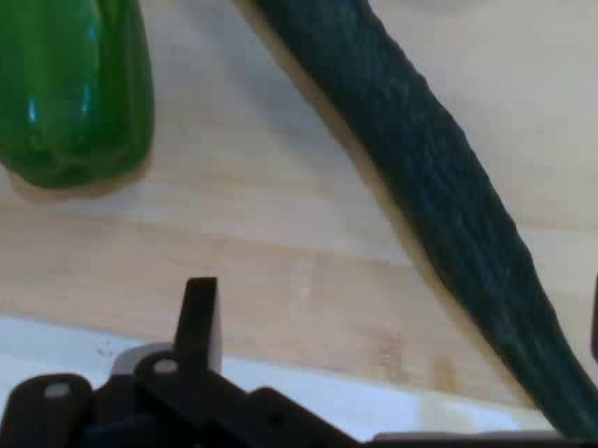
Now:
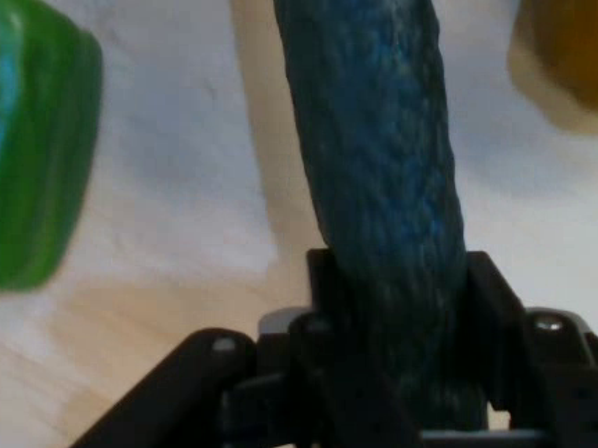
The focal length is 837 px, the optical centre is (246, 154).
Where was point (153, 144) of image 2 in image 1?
[191, 60]
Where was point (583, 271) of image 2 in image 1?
[506, 47]
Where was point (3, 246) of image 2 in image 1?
[114, 118]
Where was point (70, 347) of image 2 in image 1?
[174, 209]
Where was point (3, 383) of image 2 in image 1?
[135, 247]
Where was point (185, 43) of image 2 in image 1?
out of view
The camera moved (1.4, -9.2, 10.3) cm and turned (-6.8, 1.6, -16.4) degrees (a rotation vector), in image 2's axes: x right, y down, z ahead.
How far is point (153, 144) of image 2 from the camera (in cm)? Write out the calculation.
Same point in image 1: (191, 60)
Lens distortion: small
Without the rotation = (191, 60) rotated by (6.8, -1.6, 16.4) degrees = (210, -57)
Disparity in y = -57 - 144 = -201 px
Pixels from centre = -57 - 154 = -211 px
Depth = (focal length * move down - pixels from centre * move ahead) / disparity = (837 * (-9.2) - (-211) * 10.3) / (-201) = (-7700.4 - (-2173.3)) / (-201) = -5527.1 / (-201) = 27.5 cm
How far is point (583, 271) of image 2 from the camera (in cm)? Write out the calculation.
Same point in image 1: (506, 47)
Lens distortion: small
Without the rotation = (506, 47) rotated by (6.8, -1.6, 16.4) degrees = (519, 23)
Disparity in y = 23 - 271 = -248 px
Pixels from centre = 23 - 154 = -131 px
Depth = (focal length * move down - pixels from centre * move ahead) / disparity = (837 * (-9.2) - (-131) * 10.3) / (-248) = (-7700.4 - (-1349.3)) / (-248) = -6351.1 / (-248) = 25.6 cm
